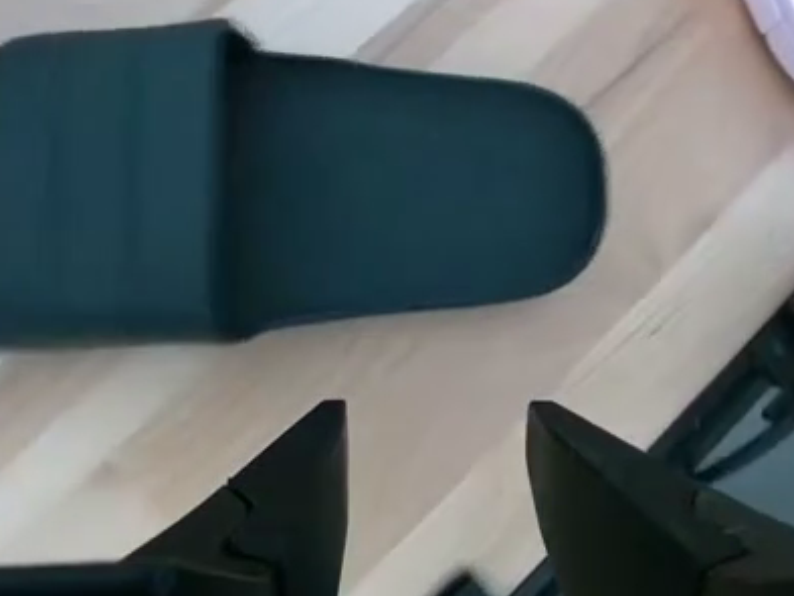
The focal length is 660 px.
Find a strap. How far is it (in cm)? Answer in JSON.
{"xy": [102, 104], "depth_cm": 17.1}
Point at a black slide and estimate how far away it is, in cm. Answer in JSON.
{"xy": [152, 182], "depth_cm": 16.9}
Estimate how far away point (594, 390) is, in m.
0.250
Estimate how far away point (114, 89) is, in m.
0.171
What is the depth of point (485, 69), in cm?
24.6
